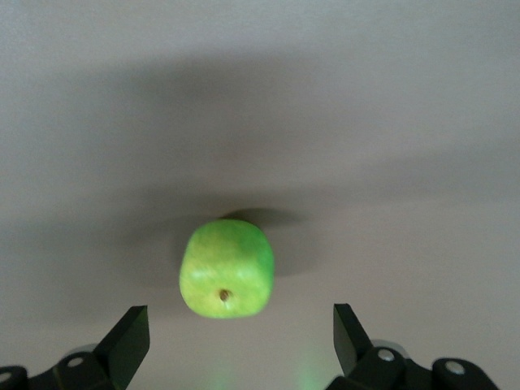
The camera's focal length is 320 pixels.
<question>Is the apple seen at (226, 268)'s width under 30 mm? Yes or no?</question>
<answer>no</answer>
